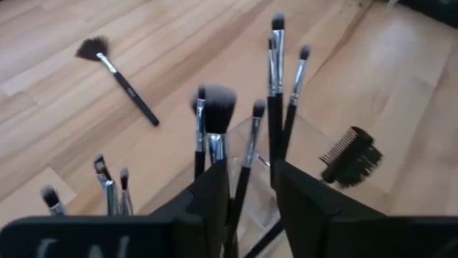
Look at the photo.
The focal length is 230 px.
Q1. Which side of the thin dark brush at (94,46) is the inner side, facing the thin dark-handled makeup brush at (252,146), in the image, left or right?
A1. right

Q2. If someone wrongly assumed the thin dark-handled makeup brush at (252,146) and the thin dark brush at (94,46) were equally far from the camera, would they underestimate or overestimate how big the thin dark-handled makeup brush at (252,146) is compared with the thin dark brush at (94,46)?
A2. overestimate

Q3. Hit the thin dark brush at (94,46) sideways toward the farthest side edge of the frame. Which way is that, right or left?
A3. right

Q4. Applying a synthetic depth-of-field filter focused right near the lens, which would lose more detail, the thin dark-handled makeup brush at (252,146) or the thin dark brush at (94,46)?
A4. the thin dark brush

